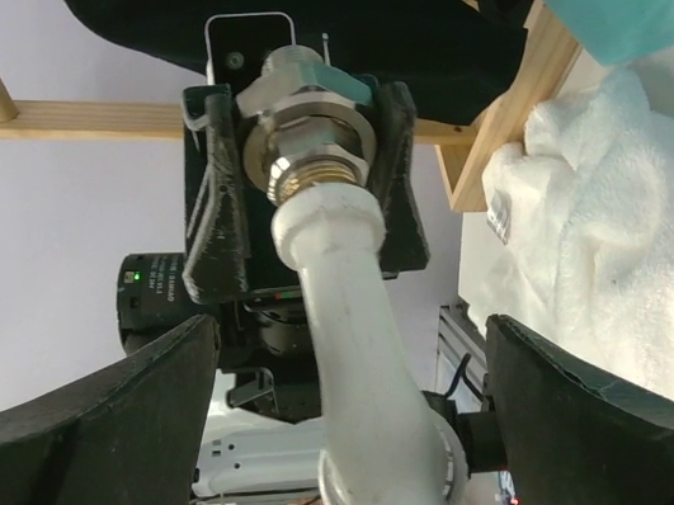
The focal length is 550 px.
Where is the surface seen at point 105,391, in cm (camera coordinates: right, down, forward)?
(-3.8, 2.3, 9.2)

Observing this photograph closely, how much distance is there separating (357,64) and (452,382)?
1.668 ft

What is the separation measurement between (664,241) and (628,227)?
0.03 metres

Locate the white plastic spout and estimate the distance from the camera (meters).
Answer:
[358,352], 0.106 meters

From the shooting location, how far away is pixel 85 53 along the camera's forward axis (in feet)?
2.39

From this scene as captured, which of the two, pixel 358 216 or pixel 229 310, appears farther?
pixel 229 310

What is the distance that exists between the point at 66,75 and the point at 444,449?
78.0 centimetres

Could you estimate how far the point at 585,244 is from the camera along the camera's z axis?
30.9 centimetres

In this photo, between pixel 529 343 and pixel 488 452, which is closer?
pixel 529 343

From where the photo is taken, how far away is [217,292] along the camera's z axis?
19.2 cm

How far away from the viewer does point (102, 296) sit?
802 millimetres

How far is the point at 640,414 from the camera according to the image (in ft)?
0.26

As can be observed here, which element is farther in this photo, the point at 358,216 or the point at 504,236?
the point at 504,236

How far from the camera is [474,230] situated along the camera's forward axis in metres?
0.71

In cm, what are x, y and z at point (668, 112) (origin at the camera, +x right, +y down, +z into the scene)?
(22.1, -9.4, 35.8)

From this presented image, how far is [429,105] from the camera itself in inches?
16.15

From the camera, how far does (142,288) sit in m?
0.28

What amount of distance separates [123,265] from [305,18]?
20.9 centimetres
